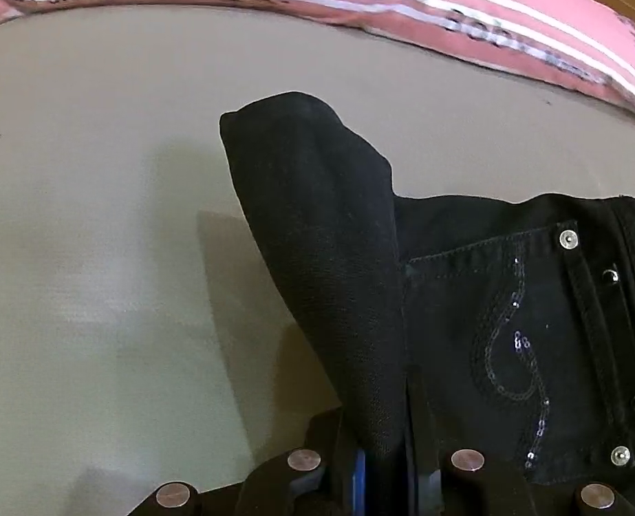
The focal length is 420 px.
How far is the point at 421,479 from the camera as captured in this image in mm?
75

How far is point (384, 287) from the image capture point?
0.386ft

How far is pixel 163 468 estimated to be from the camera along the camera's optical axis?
16.3cm

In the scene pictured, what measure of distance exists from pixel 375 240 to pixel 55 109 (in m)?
0.265

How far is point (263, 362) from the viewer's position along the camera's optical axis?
19.7 centimetres

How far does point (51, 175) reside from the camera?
0.739 ft

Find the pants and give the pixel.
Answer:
[552,324]

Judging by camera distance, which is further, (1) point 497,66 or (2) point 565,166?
(1) point 497,66

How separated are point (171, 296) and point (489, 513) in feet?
0.586

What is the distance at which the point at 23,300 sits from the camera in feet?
0.611

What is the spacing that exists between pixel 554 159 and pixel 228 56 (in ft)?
0.949

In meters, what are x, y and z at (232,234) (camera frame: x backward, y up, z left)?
(-0.228, 0.013, 0.046)

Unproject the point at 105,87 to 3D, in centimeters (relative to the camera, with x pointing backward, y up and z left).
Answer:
(-26.9, 12.4, 16.1)

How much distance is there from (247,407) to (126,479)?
0.221 ft

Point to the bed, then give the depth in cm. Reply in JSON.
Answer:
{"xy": [36, 214], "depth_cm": 21.1}

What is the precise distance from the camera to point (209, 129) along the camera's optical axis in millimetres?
263

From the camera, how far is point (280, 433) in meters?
0.180

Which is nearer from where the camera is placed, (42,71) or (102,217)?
(102,217)

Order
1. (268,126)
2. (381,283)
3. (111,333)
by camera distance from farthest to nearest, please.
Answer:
(111,333) → (268,126) → (381,283)
